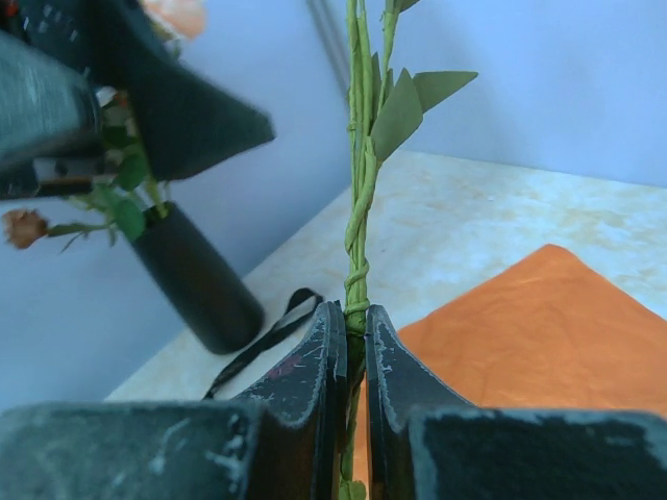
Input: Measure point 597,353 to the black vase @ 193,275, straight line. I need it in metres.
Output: 0.466
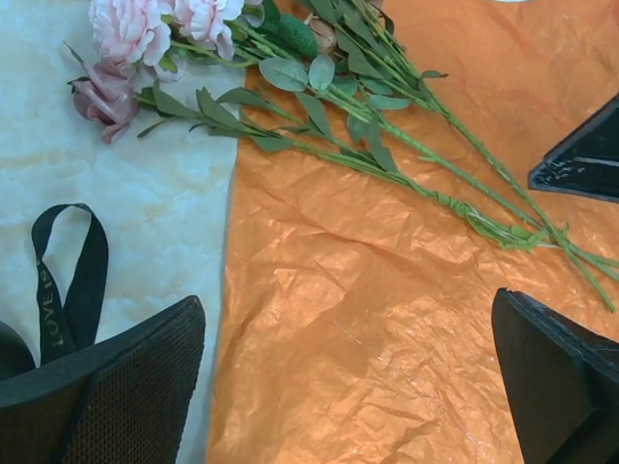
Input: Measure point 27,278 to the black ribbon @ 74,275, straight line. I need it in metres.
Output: 0.030
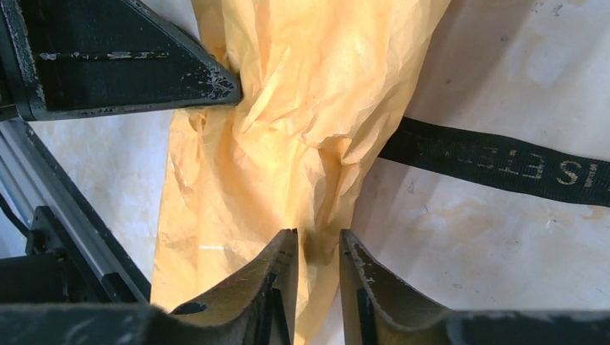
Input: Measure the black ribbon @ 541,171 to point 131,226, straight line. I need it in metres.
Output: 0.306
